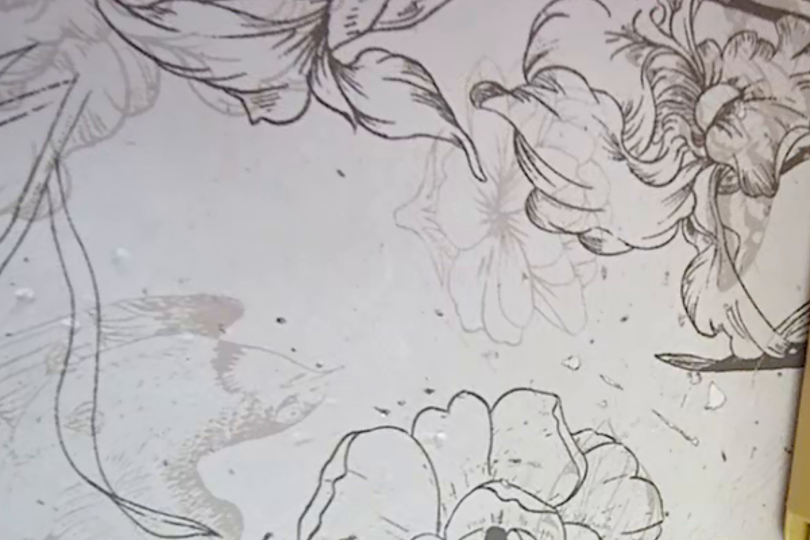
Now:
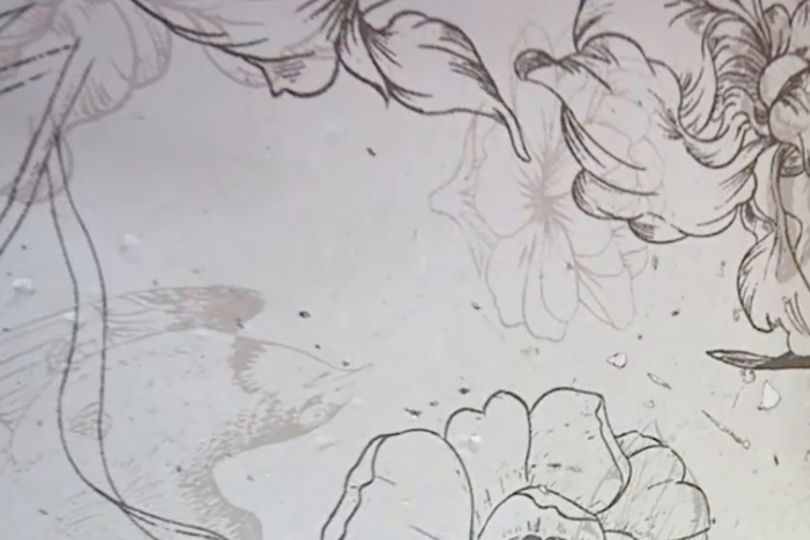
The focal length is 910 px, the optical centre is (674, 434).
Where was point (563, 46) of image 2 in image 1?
[514, 78]
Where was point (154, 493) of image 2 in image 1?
[143, 485]
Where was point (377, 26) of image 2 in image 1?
[345, 61]
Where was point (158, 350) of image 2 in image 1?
[147, 353]
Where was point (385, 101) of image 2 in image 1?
[353, 128]
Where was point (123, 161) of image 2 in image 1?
[116, 182]
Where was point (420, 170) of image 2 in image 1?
[385, 190]
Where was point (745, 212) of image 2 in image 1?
[686, 227]
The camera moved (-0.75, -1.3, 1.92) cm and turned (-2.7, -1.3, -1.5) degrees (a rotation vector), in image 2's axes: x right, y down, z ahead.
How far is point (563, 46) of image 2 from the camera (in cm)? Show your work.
Match in image 1: (514, 78)
Lens distortion: small, but non-square pixels can throw off triangulation
Depth ≈ 20.0 cm
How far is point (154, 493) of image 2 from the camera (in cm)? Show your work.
Match in image 1: (143, 485)
Lens distortion: small
With the camera's turn undone = (143, 485) rotated by (2.7, 1.3, 1.5) degrees = (170, 428)
Disparity in y = 428 − 493 = -65 px
Pixels from centre = 428 − 434 = -6 px
Depth = (focal length × move down − pixels from centre × move ahead) / disparity = (910 × (-1.3) − (-6) × 1.92) / (-65) = (-1183 − (-11.52)) / (-65) = -1171.48 / (-65) = 18.0 cm
